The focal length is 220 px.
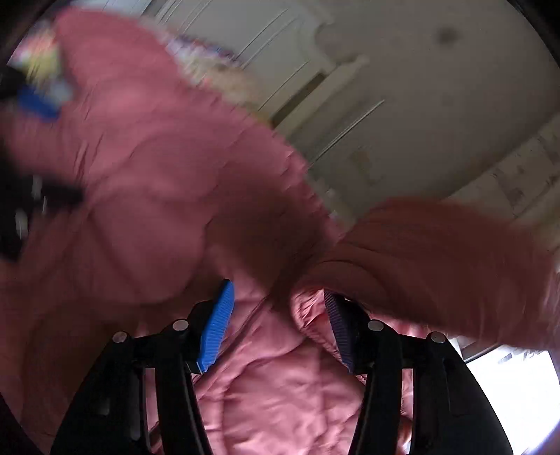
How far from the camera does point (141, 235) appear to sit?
4.29 inches

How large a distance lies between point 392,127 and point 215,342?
111.9 centimetres

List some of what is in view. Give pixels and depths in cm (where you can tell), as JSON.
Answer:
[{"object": "sleeve", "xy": [438, 263]}, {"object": "gathered cuff", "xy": [308, 326], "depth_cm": 14.9}]

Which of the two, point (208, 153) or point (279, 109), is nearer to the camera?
point (208, 153)

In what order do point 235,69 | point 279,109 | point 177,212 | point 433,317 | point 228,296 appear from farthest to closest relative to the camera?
point 279,109 → point 235,69 → point 177,212 → point 228,296 → point 433,317

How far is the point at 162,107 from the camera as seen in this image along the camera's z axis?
0.178m

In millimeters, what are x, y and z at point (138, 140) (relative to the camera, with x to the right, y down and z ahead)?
(-120, -78, 140)

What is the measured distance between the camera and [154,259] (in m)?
0.108

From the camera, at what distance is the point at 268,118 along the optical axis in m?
1.009

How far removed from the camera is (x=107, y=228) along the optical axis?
9.4 centimetres

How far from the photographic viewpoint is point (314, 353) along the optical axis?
0.145 meters

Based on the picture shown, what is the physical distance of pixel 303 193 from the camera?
0.302m

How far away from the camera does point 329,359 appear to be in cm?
14.8

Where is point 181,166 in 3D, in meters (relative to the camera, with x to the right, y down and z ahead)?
(-0.085, -0.056, 0.165)

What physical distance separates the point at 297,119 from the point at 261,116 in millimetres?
178

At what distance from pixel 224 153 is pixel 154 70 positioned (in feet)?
0.530

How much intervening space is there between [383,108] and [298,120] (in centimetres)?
43.6

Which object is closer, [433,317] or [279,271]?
[433,317]
